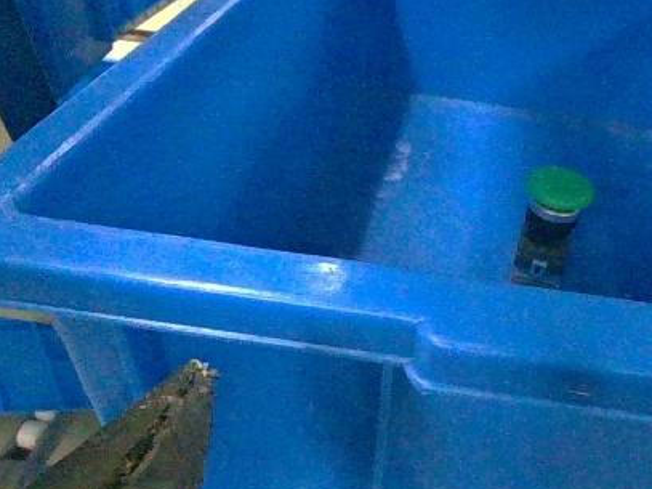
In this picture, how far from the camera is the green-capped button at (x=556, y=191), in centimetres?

35.9cm

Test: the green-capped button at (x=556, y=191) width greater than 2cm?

yes

